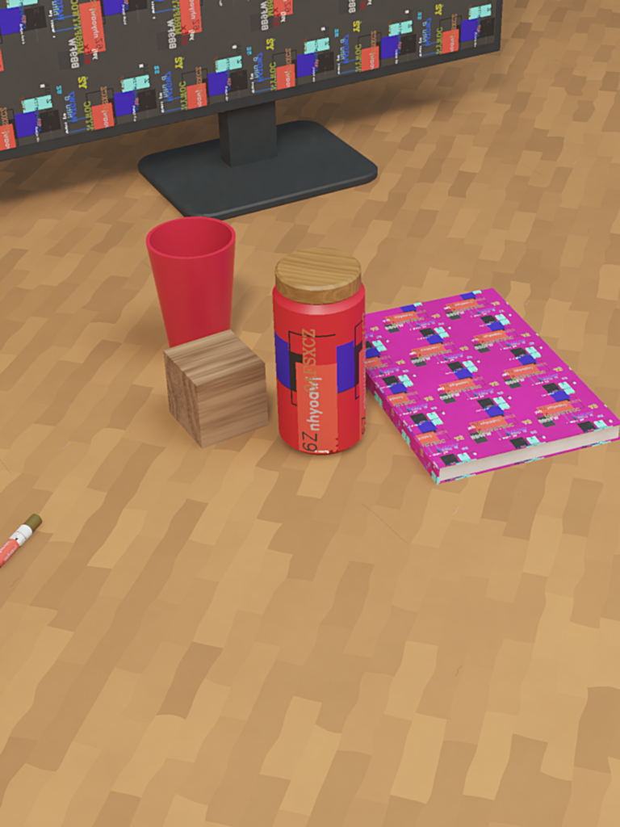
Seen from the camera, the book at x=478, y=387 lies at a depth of 1.1 metres.
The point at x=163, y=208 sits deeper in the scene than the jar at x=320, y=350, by 0.4 metres.
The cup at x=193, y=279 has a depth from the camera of 1.1 metres.
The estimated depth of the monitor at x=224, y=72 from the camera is 1.4 metres.
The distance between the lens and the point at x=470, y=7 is 1.5 metres.
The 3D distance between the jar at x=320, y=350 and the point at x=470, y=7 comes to 0.7 metres.
